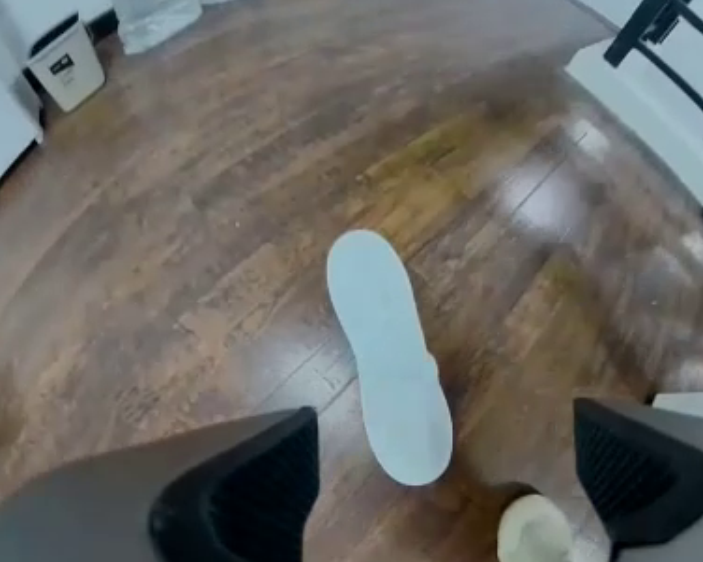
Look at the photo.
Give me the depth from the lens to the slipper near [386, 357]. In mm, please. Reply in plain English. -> The slipper near [386, 357] appears at a camera distance of 400 millimeters.
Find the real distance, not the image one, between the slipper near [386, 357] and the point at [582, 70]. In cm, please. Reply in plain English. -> A straight line from the slipper near [386, 357] to the point at [582, 70] would be 108.0 centimeters long.
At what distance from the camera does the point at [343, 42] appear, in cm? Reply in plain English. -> The point at [343, 42] lies at roughly 64.3 centimeters from the camera.
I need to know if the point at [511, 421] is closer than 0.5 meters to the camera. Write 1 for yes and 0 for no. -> 1
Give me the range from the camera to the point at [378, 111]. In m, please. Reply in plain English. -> The depth of the point at [378, 111] is 0.551 meters.
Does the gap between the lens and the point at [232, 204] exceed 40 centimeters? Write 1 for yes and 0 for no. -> 1
